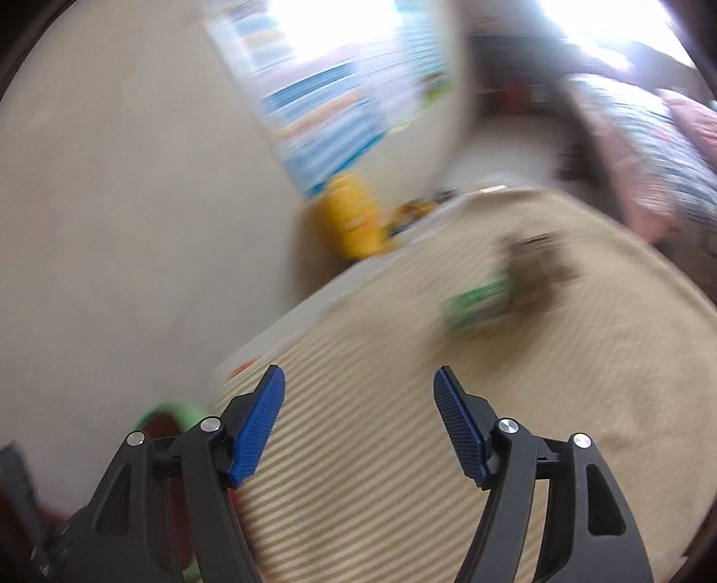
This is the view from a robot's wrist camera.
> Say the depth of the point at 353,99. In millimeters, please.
650 mm.
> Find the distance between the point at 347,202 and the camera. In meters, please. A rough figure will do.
0.63 m.
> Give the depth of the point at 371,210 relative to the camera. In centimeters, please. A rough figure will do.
72 cm.
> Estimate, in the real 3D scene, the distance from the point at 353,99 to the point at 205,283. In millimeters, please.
648 mm.
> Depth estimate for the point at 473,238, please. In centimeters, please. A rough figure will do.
29 cm.
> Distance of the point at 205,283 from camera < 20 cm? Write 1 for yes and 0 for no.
0
